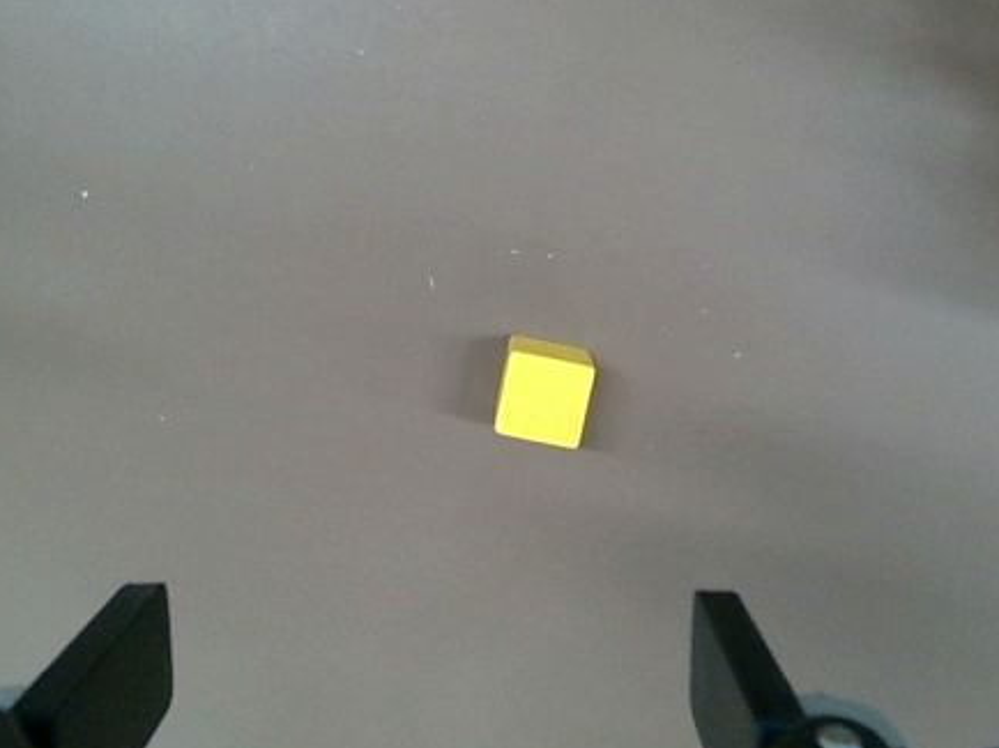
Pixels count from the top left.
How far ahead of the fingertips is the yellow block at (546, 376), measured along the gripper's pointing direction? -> About 342 mm
